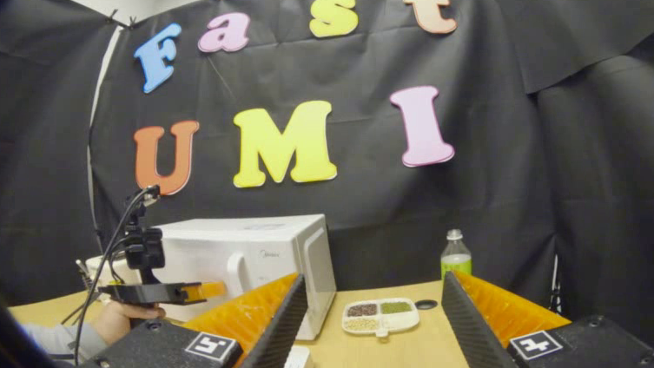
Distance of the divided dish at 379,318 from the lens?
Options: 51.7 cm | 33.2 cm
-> 51.7 cm
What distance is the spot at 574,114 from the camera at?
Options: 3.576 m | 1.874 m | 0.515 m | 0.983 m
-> 0.515 m
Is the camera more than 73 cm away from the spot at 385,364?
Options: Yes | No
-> No
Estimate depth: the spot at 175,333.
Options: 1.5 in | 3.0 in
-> 3.0 in
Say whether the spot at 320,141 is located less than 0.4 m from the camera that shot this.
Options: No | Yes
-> No
